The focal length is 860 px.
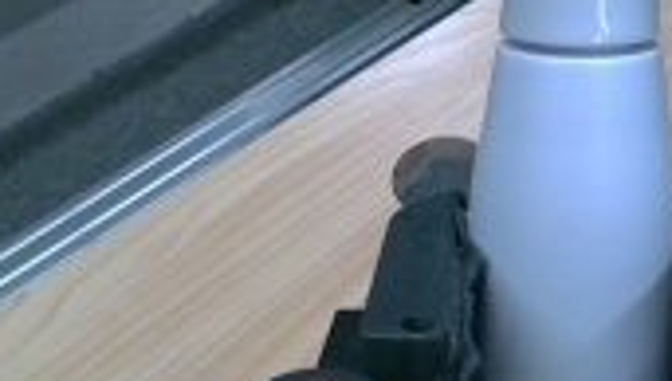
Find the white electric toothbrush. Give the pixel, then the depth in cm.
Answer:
(575,276), 8.6 cm

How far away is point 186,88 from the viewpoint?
1392mm

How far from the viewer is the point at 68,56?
147.4 centimetres

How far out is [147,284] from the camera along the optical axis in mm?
400

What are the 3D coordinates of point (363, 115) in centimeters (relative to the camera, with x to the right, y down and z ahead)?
(1.5, -3.8, 43.9)

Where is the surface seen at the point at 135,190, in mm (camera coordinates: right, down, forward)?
(-276, 1, 1272)

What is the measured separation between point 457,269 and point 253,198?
336 mm

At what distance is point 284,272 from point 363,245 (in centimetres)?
3.7

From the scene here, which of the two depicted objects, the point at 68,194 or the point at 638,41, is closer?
the point at 638,41

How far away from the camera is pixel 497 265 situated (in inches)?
3.57

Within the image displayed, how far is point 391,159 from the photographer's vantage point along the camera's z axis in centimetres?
41.7

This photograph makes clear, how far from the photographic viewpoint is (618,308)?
0.087m

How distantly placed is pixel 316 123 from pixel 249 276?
94 millimetres

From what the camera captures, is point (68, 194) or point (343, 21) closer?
point (68, 194)

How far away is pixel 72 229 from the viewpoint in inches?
49.15

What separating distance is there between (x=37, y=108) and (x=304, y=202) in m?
1.100

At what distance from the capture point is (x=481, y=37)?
1.505ft

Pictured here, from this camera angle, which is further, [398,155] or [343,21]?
[343,21]
